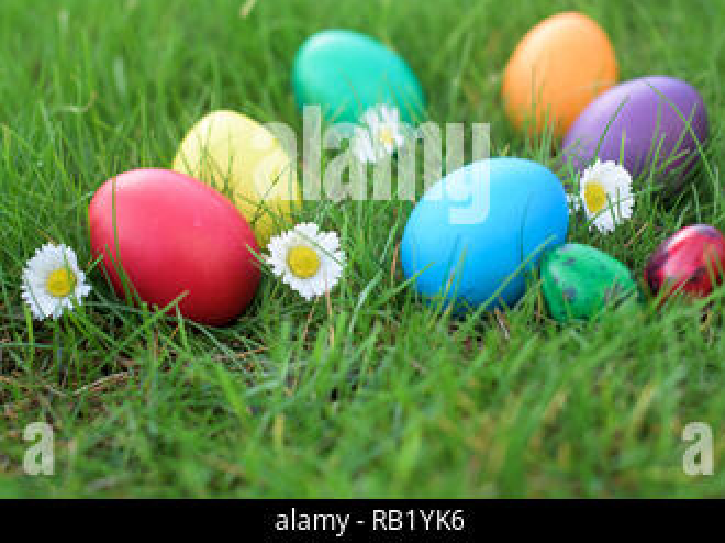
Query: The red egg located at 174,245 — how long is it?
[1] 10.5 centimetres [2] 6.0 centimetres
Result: 2
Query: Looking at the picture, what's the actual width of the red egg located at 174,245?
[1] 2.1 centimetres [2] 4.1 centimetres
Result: 2
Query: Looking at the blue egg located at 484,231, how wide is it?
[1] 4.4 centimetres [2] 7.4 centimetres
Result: 1
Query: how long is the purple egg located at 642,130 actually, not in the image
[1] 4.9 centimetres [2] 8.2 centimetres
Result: 1
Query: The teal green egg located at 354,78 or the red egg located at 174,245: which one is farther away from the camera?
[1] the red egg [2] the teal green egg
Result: 2
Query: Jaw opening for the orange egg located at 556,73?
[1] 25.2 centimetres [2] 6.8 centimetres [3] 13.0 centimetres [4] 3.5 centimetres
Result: 4
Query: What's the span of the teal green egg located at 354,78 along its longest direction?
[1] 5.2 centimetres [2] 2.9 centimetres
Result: 1
